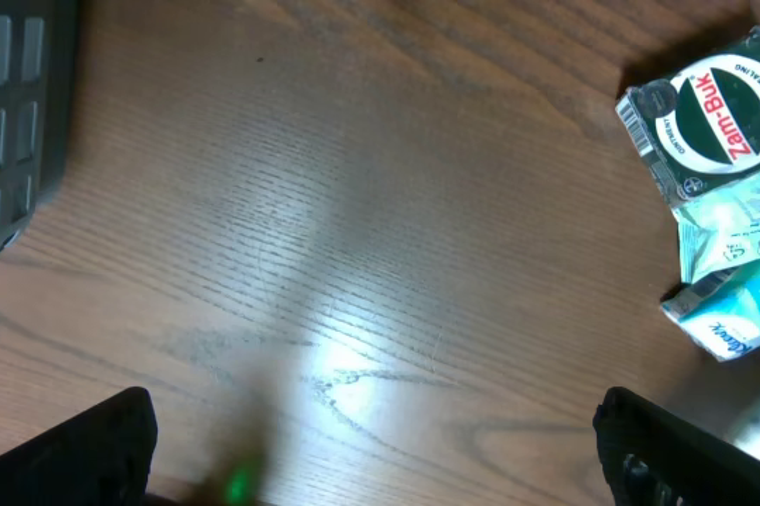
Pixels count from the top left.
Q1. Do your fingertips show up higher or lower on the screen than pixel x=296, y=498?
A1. Higher.

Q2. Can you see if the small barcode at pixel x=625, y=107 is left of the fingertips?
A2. No.

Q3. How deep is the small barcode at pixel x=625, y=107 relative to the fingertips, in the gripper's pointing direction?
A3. About 169 millimetres.

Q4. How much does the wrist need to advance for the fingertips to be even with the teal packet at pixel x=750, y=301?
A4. About 145 millimetres.

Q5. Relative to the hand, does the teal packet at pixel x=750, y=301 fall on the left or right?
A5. Right.

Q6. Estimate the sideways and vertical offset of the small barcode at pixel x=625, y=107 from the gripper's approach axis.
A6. 130 millimetres right, 38 millimetres up.

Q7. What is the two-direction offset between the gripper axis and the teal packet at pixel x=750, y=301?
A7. 213 millimetres right, 63 millimetres down.

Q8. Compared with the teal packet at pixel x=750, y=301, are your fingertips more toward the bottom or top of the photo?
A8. Bottom.

